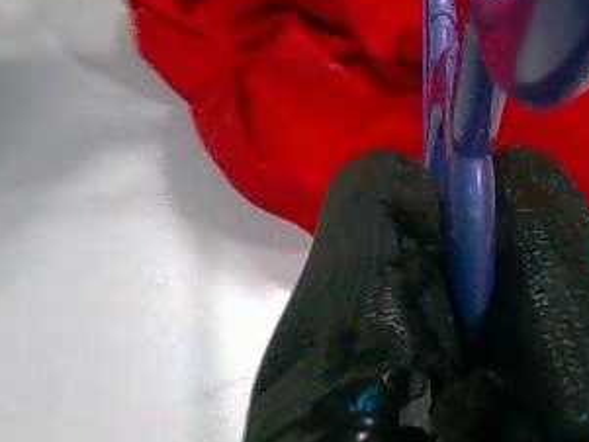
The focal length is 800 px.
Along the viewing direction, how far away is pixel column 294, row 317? Depth: 6.7 centimeters.
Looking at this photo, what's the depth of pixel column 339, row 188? 8.1 centimeters.
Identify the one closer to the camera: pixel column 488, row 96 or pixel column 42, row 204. Pixel column 488, row 96 is closer.
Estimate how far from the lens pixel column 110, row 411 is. 23.5 centimeters or so.
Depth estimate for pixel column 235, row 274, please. Maybe 26.3 centimeters.
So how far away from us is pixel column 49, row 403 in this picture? The camera is 23.7 centimeters from pixel column 49, row 403.
